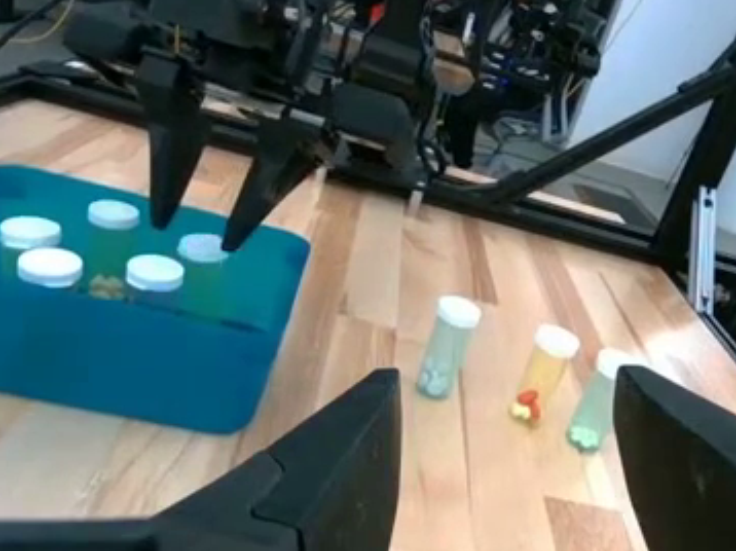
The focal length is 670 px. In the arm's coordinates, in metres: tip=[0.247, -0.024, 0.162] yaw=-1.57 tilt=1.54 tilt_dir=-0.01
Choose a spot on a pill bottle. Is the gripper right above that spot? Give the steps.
Pill bottle: at (155, 274)
Going straight down, the gripper lands: below the picture
Gap right in the picture ≈ -0.137 m
Gap up in the picture ≈ 0.217 m
Picture right, in the arm's axes = (cos(yaw), sin(yaw)) = (cos(-1.57), sin(-1.57)) = (0.001, -1.000)
Picture up, in the arm's axes = (-sin(yaw), cos(yaw)) = (1.000, 0.001)
Move = gap right · picture right + gap up · picture up = -0.137 · (0.001, -1.000) + 0.217 · (1.000, 0.001) = (0.217, 0.137) m
New position = tip + move = (0.247, -0.024) + (0.217, 0.137) = (0.464, 0.113) m
Length of the move = √(0.217² + 0.137²) = 0.257 m
Lined up (within 0.02 m)? 0.257 ≥ 0.02, so no
